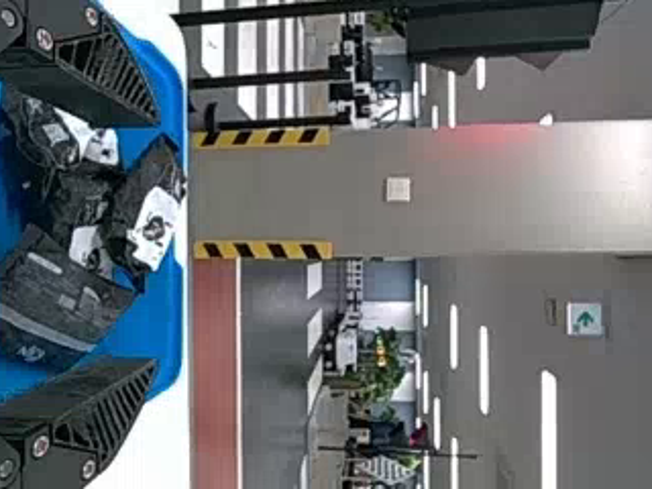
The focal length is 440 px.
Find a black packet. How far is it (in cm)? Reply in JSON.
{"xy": [60, 306], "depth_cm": 31.3}
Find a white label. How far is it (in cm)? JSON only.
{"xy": [149, 237], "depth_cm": 39.3}
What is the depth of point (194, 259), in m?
2.641
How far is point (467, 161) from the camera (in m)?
2.331
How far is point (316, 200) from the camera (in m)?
2.428
